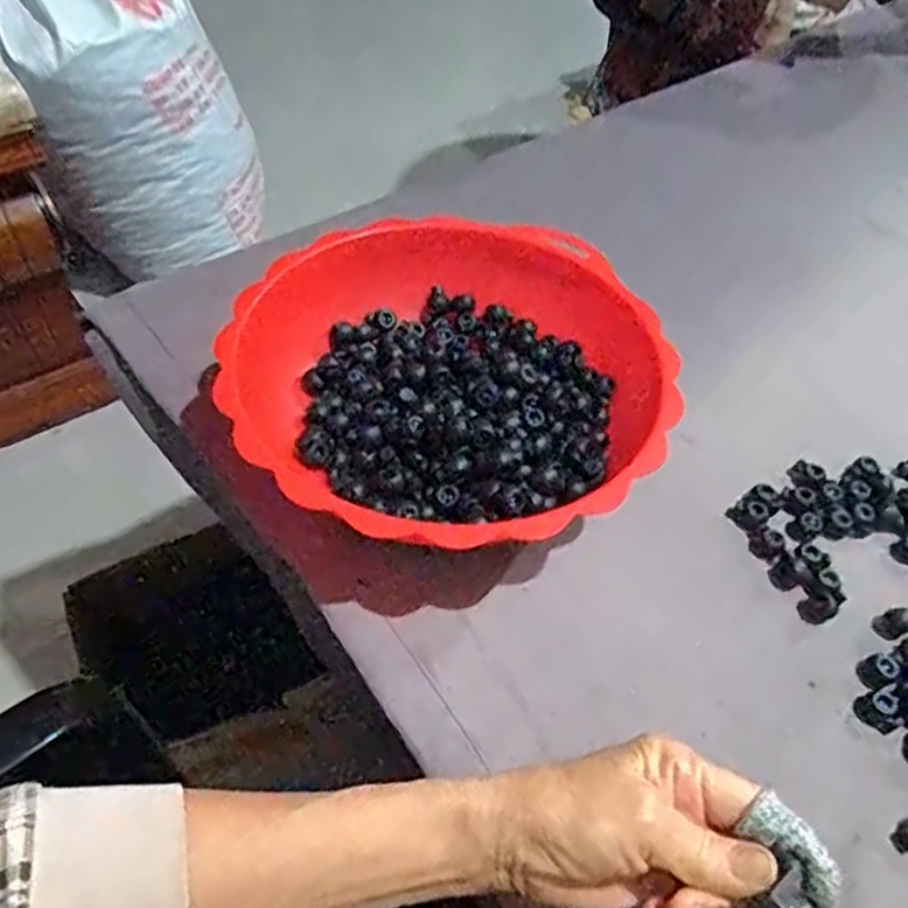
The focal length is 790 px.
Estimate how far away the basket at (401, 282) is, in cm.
46.2
